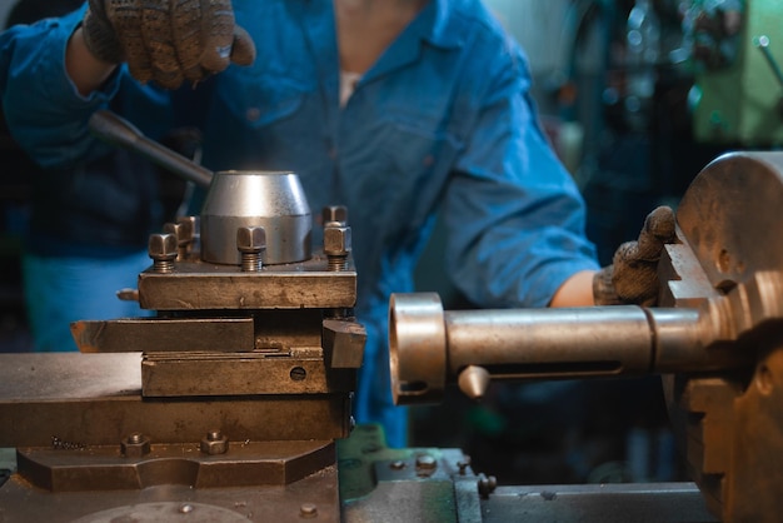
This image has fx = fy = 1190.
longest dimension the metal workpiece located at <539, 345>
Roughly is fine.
22 cm
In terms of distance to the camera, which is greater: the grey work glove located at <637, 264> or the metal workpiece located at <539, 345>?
The grey work glove
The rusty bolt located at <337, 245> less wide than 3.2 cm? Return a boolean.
True
